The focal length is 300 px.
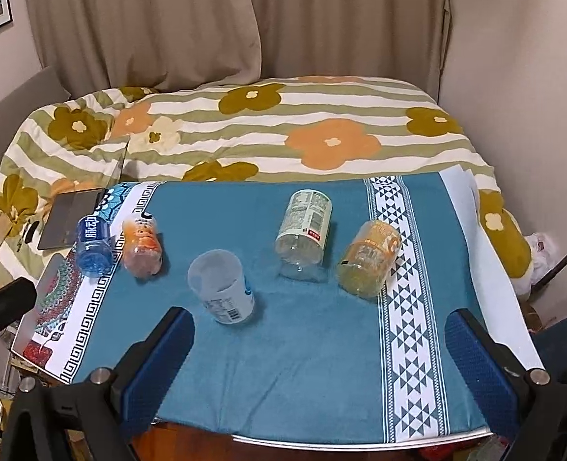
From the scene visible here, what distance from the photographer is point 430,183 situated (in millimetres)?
482

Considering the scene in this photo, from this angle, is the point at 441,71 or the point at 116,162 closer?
the point at 116,162

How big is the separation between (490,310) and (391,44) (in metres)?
1.43

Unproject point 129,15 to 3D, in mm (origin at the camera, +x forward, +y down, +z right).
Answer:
(1089, -1065, -813)

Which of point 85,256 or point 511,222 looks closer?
point 85,256

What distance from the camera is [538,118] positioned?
24.10 inches

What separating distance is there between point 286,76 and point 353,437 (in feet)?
4.96

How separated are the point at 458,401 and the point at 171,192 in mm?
549

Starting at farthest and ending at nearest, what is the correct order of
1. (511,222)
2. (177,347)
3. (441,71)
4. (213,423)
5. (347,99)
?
(441,71) > (347,99) > (511,222) > (213,423) > (177,347)

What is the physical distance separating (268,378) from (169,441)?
0.87 m

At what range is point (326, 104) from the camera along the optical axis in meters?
1.05

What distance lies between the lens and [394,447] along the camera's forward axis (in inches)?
9.13

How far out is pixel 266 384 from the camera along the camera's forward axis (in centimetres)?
29.7

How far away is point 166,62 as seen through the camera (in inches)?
52.70

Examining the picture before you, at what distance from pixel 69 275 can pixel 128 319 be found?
0.17 metres

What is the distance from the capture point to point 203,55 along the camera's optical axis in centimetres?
127.4

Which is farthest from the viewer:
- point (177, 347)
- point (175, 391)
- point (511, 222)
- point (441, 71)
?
point (441, 71)

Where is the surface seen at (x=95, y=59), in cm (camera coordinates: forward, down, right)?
(121.0, -91.0, -105.8)

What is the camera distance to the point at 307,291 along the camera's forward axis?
0.37 meters

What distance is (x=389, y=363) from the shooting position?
296mm

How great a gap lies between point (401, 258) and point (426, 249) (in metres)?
0.04

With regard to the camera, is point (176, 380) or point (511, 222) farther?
point (511, 222)

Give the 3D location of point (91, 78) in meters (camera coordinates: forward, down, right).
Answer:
(1.298, -0.842, -1.121)
